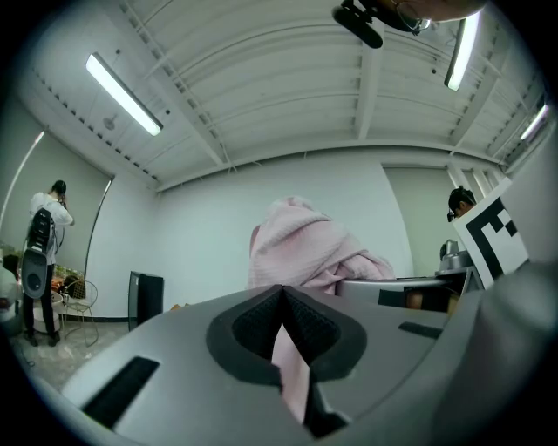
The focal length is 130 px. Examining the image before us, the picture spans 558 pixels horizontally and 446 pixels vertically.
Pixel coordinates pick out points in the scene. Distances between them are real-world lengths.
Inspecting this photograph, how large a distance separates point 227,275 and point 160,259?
1428 millimetres

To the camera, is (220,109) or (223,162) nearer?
(220,109)

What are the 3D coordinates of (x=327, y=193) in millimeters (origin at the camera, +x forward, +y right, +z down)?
(1477, 556, -321)

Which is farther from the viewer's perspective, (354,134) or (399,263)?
(354,134)

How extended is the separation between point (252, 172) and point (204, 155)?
2.924ft

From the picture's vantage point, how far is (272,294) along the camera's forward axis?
0.300 ft

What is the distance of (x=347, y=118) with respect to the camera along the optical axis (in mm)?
1349

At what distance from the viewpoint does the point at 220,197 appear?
73.10 inches

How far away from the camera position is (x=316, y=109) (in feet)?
4.186

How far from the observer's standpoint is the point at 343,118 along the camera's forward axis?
53.55 inches

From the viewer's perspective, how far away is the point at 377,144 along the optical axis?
4.717 feet

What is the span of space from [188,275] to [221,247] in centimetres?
64.6

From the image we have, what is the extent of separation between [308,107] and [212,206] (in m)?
1.838

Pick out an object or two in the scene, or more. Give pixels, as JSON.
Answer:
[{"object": "person", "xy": [60, 212]}, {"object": "cloth", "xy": [292, 370]}]

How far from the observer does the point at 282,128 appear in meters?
1.534

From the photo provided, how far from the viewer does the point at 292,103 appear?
121.6cm

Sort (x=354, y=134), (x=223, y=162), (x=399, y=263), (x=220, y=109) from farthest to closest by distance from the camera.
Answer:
(x=223, y=162), (x=354, y=134), (x=220, y=109), (x=399, y=263)

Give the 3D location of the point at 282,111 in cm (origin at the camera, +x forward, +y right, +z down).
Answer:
(130.9, 3.7, -132.1)
